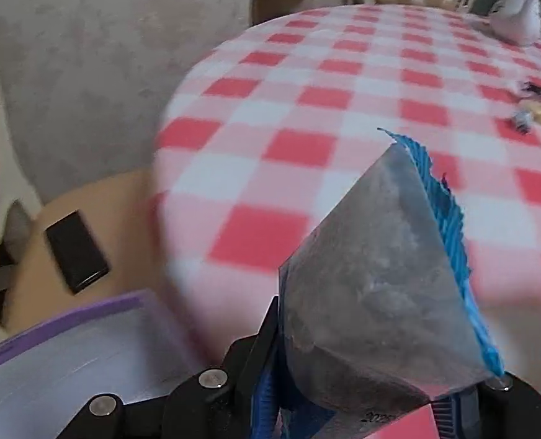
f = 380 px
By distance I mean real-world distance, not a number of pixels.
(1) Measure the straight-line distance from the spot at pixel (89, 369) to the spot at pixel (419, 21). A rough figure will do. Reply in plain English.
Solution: ~0.95m
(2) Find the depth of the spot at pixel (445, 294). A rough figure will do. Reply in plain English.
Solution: It's about 0.06m away.
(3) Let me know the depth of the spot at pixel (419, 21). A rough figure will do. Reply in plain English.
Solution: Around 0.80m.
